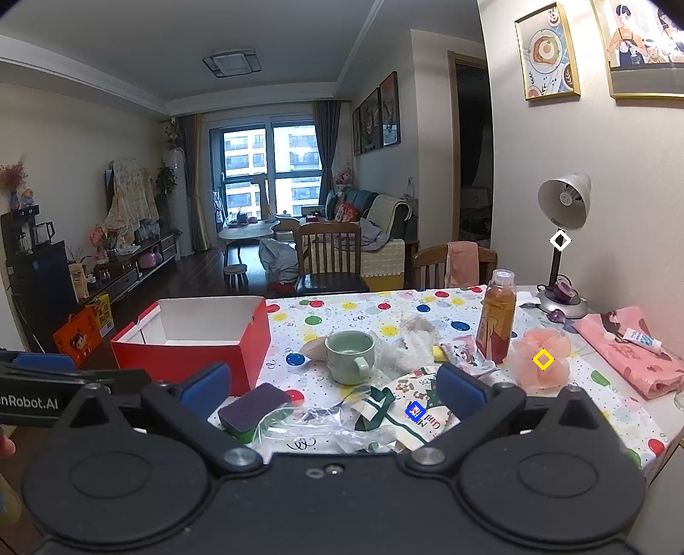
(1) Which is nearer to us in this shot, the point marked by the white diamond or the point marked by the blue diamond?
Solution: The point marked by the blue diamond
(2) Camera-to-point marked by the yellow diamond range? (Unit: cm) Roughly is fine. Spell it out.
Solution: Forty-six centimetres
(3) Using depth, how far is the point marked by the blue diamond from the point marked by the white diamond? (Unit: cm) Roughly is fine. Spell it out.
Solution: Seventy centimetres
